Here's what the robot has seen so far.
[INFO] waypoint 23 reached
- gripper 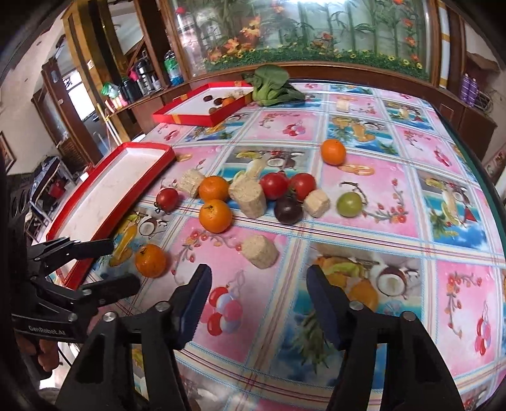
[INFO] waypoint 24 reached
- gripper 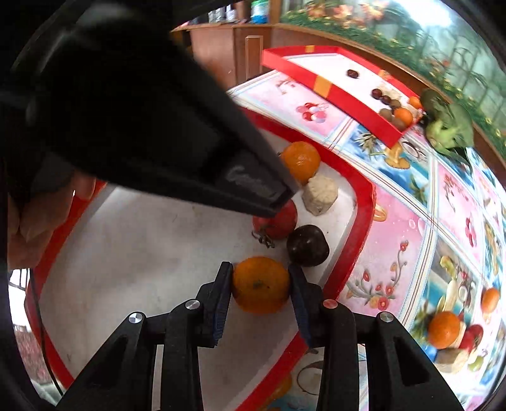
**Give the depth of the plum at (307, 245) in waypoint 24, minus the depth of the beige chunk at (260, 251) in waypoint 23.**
-4.1 centimetres.

